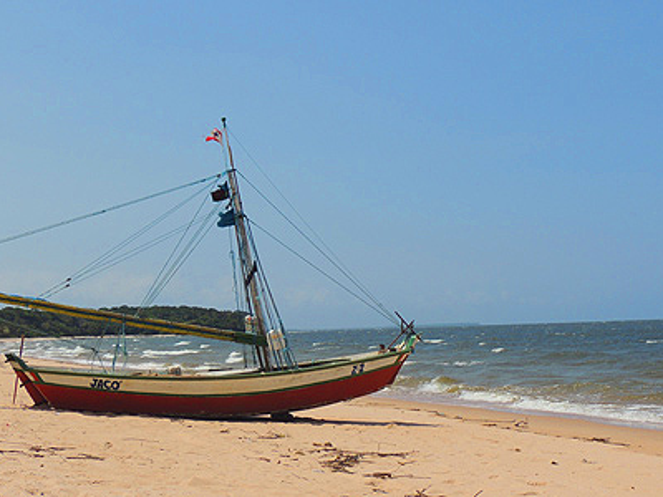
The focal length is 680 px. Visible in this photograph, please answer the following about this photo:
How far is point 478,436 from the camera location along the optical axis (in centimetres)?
1343

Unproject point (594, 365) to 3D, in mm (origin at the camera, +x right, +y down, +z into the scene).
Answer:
(13590, 6056, 34391)

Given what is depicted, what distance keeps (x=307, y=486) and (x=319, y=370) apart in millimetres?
6940

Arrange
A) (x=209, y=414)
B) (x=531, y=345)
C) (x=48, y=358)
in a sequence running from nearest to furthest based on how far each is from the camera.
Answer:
(x=209, y=414), (x=48, y=358), (x=531, y=345)

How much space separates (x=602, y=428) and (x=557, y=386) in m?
8.94

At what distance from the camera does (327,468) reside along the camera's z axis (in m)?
9.23

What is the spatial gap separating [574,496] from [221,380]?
823 centimetres

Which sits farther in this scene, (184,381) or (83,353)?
(83,353)

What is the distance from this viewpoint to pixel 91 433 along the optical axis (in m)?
11.2

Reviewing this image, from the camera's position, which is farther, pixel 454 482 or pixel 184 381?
pixel 184 381

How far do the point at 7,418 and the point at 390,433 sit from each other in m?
6.99

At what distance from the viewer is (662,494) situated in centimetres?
846

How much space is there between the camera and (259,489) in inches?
301

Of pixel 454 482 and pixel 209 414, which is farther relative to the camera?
pixel 209 414

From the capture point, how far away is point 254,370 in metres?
15.8

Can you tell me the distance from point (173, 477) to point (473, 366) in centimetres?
3030

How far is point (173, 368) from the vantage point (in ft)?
49.9

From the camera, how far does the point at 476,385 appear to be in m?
27.0

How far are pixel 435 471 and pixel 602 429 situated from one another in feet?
28.3

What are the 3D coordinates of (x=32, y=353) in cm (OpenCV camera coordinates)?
(-2480, 876, 5709)

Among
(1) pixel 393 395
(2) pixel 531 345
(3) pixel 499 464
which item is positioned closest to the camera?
(3) pixel 499 464

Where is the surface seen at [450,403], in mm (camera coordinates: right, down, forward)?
(4029, 5268, 22762)

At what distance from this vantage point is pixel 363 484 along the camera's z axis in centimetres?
820
